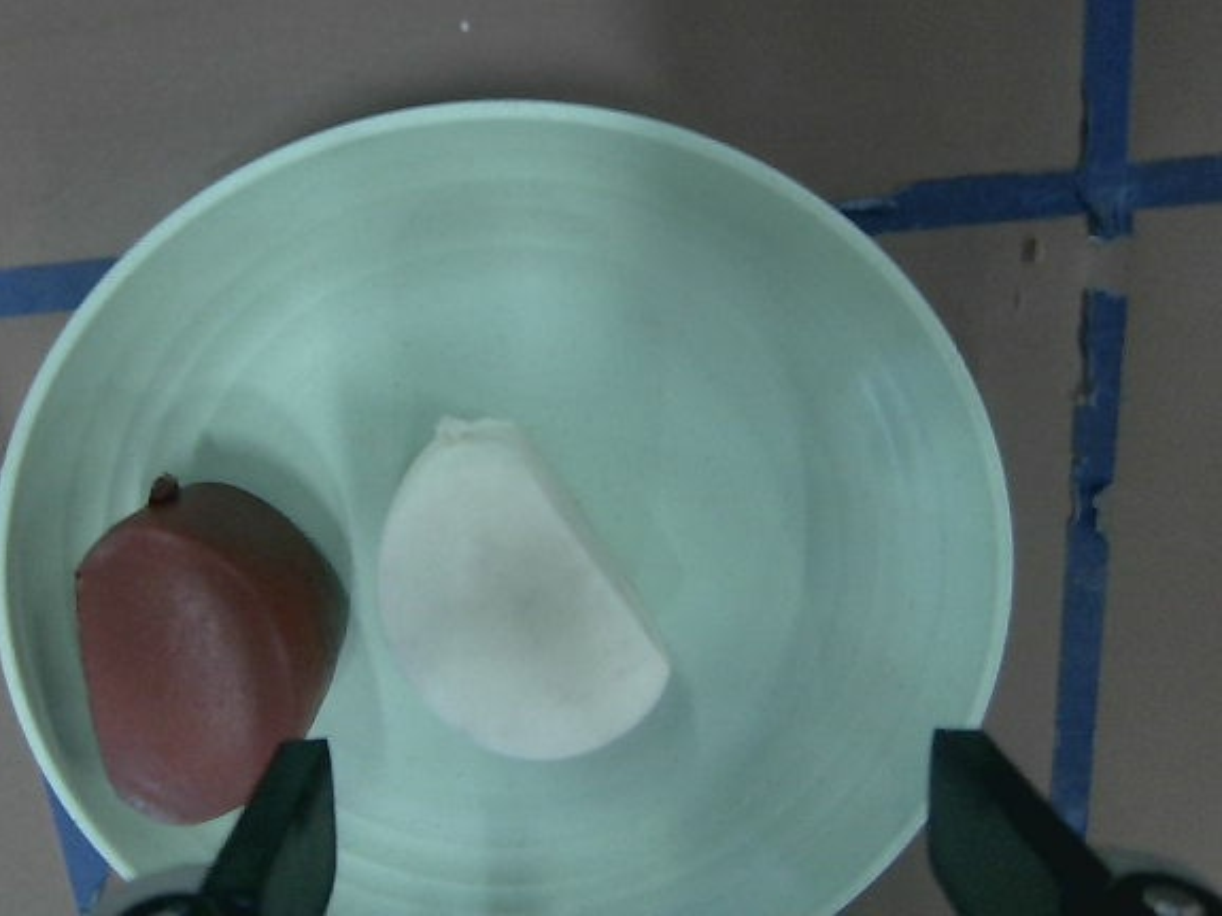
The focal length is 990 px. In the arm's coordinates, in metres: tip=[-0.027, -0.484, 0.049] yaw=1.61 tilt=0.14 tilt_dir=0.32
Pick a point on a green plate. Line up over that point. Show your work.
Green plate: at (800, 364)
Where the gripper would land: (609, 681)
Gap right in the picture ~ 0.041 m
Gap up in the picture ~ 0.054 m
Picture right, in the arm's axes = (cos(yaw), sin(yaw)) = (cos(1.61), sin(1.61)) = (-0.039, 0.999)
Picture up, in the arm's axes = (-sin(yaw), cos(yaw)) = (-0.999, -0.039)
Move = gap right * picture right + gap up * picture up = 0.041 * (-0.039, 0.999) + 0.054 * (-0.999, -0.039) = (-0.056, 0.039) m
Goal = tip + move = (-0.027, -0.484) + (-0.056, 0.039) = (-0.083, -0.445) m
Length of the move = sqrt((-0.056)**2 + 0.039**2) = 0.068 m
Lined up to begin with (within 0.02 m)? 0.068 >= 0.02, so no
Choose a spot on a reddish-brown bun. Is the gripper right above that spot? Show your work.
Reddish-brown bun: at (202, 674)
Where the gripper would land: (609, 681)
Gap right in the picture ~ -0.074 m
Gap up in the picture ~ 0.006 m
Picture right, in the arm's axes = (cos(yaw), sin(yaw)) = (cos(1.61), sin(1.61)) = (-0.039, 0.999)
Picture up, in the arm's axes = (-sin(yaw), cos(yaw)) = (-0.999, -0.039)
Move = gap right * picture right + gap up * picture up = -0.074 * (-0.039, 0.999) + 0.006 * (-0.999, -0.039) = (-0.003, -0.074) m
Goal = tip + move = (-0.027, -0.484) + (-0.003, -0.074) = (-0.030, -0.558) m
Length of the move = sqrt((-0.003)**2 + (-0.074)**2) = 0.074 m
Lined up (within 0.02 m)? 0.074 >= 0.02, so no
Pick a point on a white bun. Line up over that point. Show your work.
White bun: at (519, 617)
Where the gripper would land: (609, 681)
Gap right in the picture ~ -0.017 m
Gap up in the picture ~ 0.013 m
Picture right, in the arm's axes = (cos(yaw), sin(yaw)) = (cos(1.61), sin(1.61)) = (-0.039, 0.999)
Picture up, in the arm's axes = (-sin(yaw), cos(yaw)) = (-0.999, -0.039)
Move = gap right * picture right + gap up * picture up = -0.017 * (-0.039, 0.999) + 0.013 * (-0.999, -0.039) = (-0.012, -0.017) m
Goal = tip + move = (-0.027, -0.484) + (-0.012, -0.017) = (-0.039, -0.501) m
Length of the move = sqrt((-0.012)**2 + (-0.017)**2) = 0.021 m
Lined up to begin with (within 0.02 m)? 0.021 >= 0.02, so no
